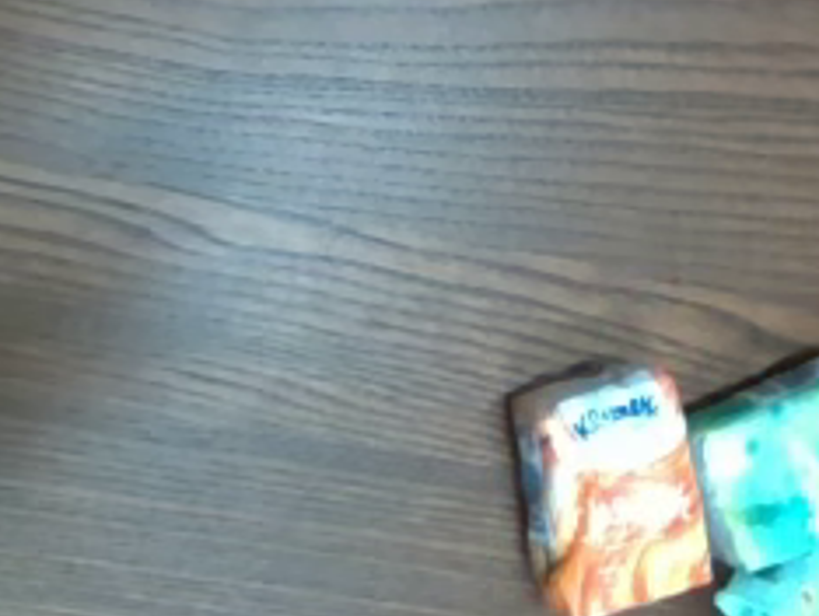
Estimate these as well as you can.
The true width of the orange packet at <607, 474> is 2 inches.
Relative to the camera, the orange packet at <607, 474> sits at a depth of 14 inches.
